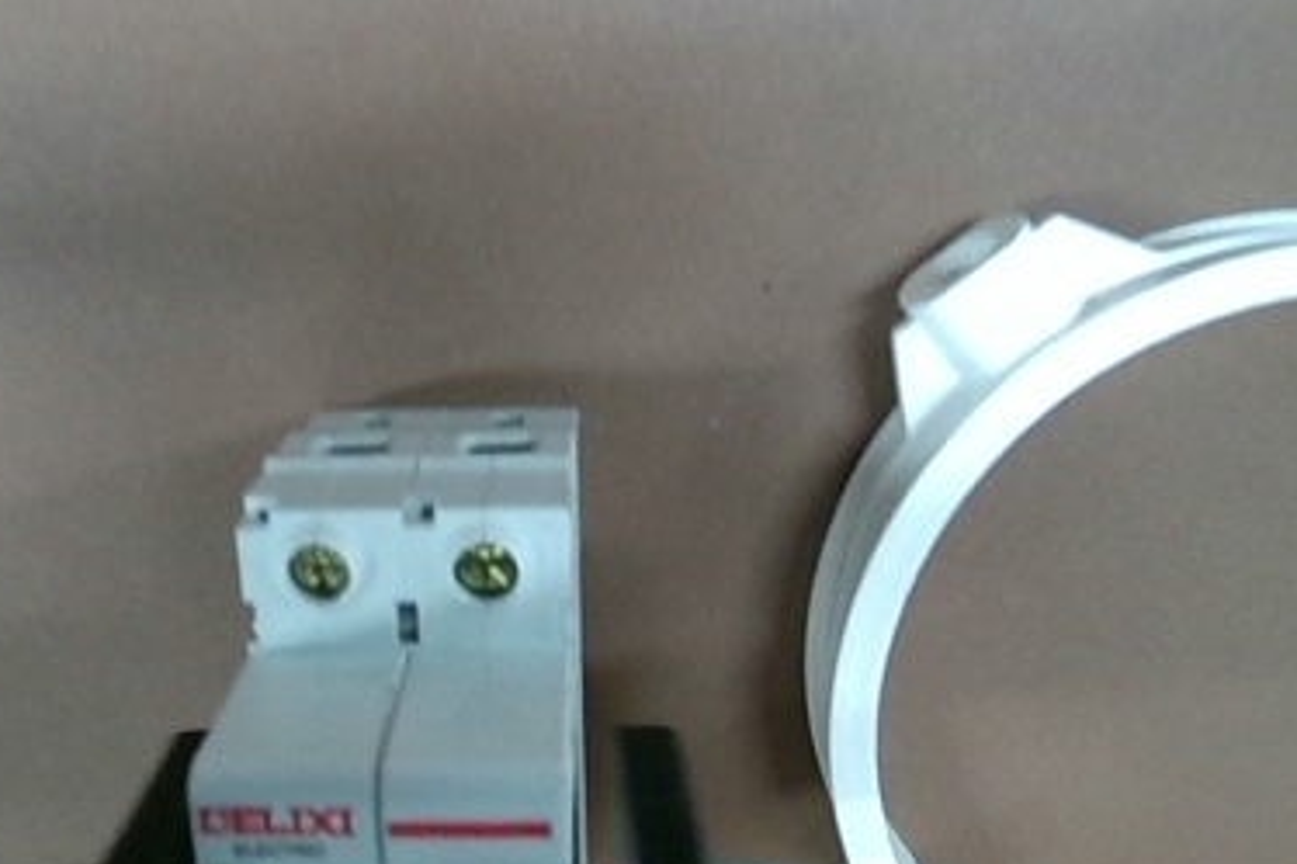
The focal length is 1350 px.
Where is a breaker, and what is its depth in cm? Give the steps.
Position in the image: (383, 789)
Edge pixels: (195, 772), (580, 772)
Size in pixels = 580 - 195 = 385 px
True size ≈ 3.4 cm
Distance = focal length * true size / size in pixels = 1350 * 3.4 / 385 = 11.9 cm
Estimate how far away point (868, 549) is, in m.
0.158
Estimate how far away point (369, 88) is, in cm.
16.6
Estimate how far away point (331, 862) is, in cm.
12.0
